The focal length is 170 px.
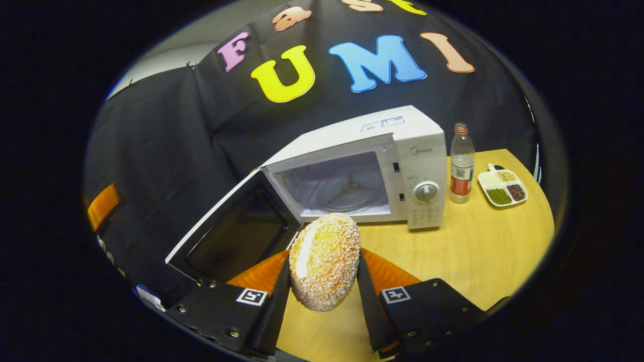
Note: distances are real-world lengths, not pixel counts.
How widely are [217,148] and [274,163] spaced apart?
2.277ft

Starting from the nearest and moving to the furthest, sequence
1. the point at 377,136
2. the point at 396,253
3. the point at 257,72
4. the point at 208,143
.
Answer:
the point at 377,136
the point at 396,253
the point at 257,72
the point at 208,143

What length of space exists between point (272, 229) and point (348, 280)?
32.6 cm

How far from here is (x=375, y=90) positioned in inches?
20.10

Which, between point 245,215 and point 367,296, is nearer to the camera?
point 367,296

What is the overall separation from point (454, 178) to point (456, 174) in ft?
0.053

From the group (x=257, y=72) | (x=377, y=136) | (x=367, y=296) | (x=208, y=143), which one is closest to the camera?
(x=367, y=296)

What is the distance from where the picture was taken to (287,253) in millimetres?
130

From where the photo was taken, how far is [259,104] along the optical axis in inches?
26.83

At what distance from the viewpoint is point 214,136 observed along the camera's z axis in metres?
0.780

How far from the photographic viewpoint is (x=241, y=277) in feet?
0.268

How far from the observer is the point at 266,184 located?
390 millimetres

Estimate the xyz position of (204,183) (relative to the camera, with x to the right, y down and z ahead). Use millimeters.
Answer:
(-769, -5, 832)

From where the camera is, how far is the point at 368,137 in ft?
0.812

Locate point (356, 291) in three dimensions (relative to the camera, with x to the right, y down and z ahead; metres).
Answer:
(0.064, 0.232, 0.237)

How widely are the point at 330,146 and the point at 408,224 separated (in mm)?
252

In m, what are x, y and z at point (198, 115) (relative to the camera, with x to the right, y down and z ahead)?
(-0.765, -0.477, 0.675)

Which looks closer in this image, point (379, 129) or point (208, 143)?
point (379, 129)

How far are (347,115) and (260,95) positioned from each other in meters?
0.460

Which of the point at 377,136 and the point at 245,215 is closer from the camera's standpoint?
the point at 377,136

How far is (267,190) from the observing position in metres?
0.392

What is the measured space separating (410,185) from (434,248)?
169 millimetres

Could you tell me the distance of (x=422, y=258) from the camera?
0.243 metres
